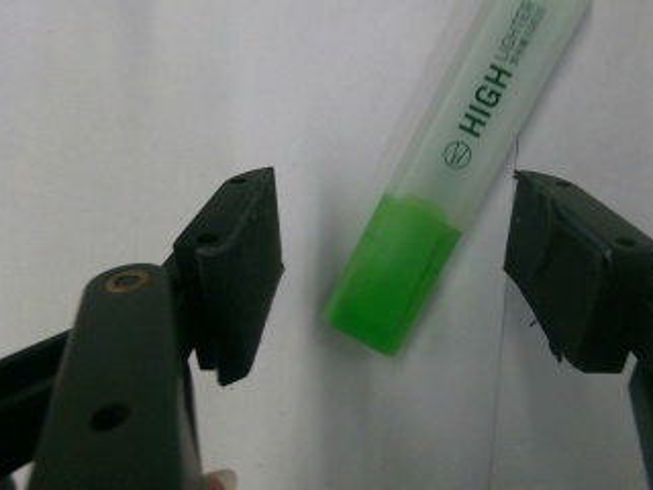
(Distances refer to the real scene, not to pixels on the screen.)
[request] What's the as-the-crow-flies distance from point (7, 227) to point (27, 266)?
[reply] Taking depth into account, point (7, 227) and point (27, 266) are 1.4 cm apart.
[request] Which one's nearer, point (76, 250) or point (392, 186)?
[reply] Between point (76, 250) and point (392, 186), the lens is nearest to point (392, 186).
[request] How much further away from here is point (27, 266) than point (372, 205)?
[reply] Along the depth axis, point (27, 266) lies beyond point (372, 205) by 2.1 cm.
